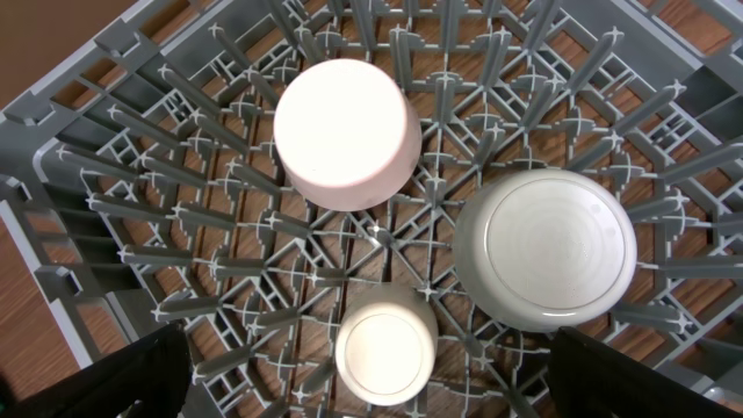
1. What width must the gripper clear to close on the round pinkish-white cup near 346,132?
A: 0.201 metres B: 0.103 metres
B
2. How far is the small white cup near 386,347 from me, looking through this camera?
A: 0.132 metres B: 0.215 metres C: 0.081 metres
B
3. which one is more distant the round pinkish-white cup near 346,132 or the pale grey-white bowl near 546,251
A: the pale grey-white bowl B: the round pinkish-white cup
B
